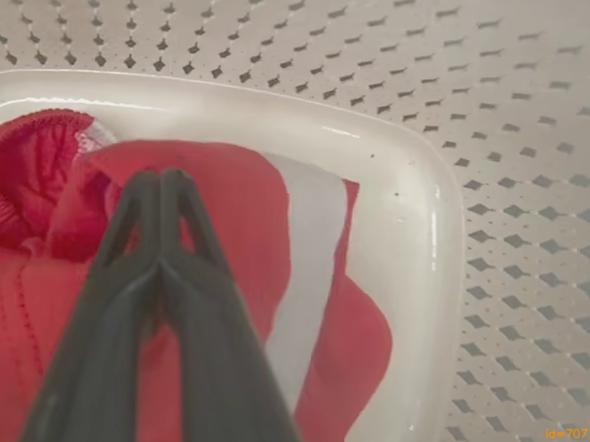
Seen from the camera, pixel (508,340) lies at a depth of 0.242 m.
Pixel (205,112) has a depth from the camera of 0.227 m.
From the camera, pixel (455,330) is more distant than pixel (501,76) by 0.082 m.
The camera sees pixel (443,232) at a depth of 0.263 m.
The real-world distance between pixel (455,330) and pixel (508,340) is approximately 0.025 m.
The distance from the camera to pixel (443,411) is 0.263 m.
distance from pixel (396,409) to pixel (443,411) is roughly 0.020 m
